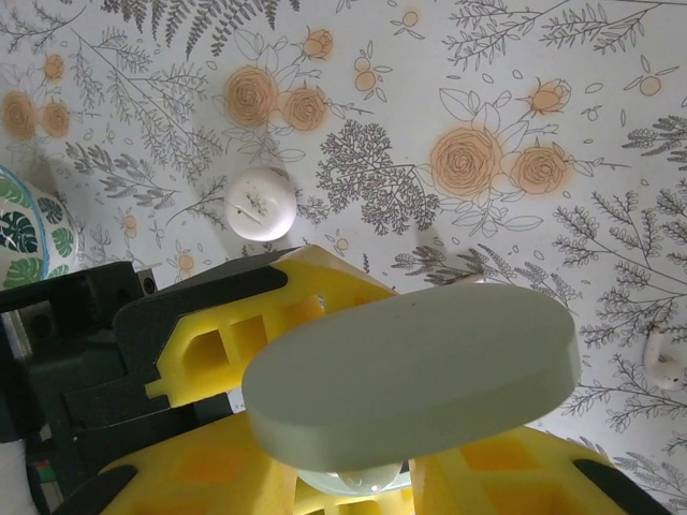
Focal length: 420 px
Which direction, left or right, must x grow across the image so that the white stemmed earbud at (667,372) gets a smaller x than the lid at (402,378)?
A. left
B. right
-> A
In the picture, if the lid slid a little to the right, would the sideways gap between the lid and the white stemmed earbud at (667,372) widen?
A. no
B. yes
-> A
Does reaching the white stemmed earbud at (667,372) with the camera take a longer move than reaching the lid?
A. yes
B. no
-> A
